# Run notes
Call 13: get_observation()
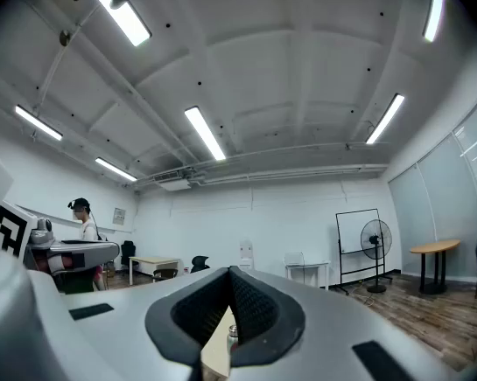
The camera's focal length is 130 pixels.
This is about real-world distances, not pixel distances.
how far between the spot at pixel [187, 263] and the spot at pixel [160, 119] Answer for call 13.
Around 11.3 feet
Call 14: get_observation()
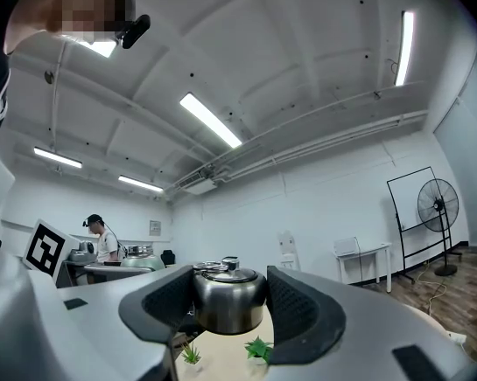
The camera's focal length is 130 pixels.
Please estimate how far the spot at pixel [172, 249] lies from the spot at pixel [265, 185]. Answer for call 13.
Around 10.5 feet
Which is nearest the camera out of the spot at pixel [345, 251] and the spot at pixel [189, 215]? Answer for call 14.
The spot at pixel [345, 251]
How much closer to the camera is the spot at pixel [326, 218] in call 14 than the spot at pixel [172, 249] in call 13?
3.5 feet
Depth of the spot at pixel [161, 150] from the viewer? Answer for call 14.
Around 9.3 feet
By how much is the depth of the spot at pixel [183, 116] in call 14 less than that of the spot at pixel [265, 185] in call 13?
3.7 feet
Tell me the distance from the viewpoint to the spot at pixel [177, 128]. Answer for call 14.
Around 8.3 feet
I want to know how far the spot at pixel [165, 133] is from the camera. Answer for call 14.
Around 7.9 feet
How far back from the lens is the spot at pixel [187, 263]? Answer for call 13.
Around 10.1 feet
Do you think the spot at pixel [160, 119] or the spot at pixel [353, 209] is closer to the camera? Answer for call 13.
The spot at pixel [160, 119]
